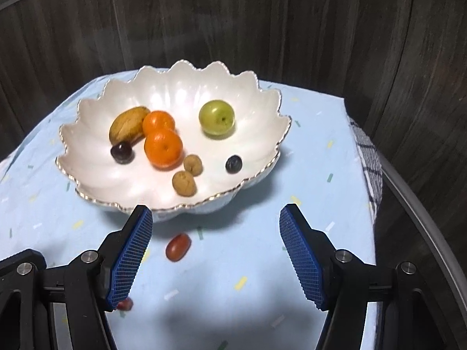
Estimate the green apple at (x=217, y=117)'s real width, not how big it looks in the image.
Approx. 5 cm.
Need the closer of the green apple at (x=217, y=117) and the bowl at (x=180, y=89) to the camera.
The green apple.
